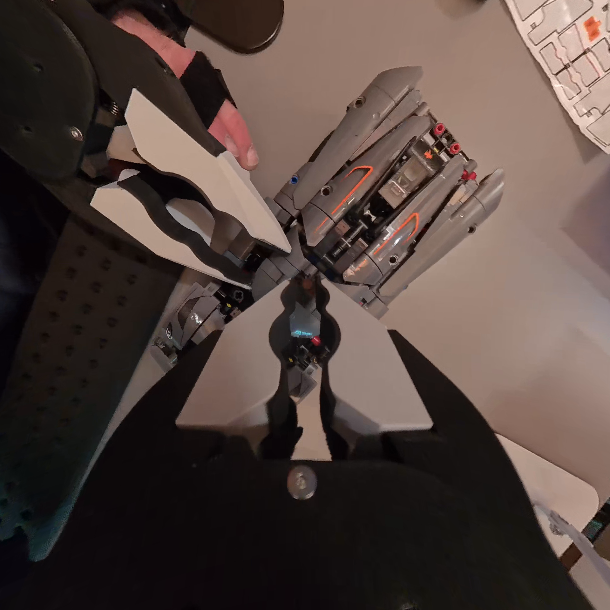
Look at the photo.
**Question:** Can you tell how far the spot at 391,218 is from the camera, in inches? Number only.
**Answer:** 6.2

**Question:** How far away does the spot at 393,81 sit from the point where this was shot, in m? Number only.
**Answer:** 0.152

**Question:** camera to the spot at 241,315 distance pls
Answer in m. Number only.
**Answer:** 0.102

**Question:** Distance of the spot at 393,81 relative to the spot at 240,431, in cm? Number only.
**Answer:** 19.9

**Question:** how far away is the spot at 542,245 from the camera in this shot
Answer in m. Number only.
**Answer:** 0.235

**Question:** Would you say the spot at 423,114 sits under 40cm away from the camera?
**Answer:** Yes.

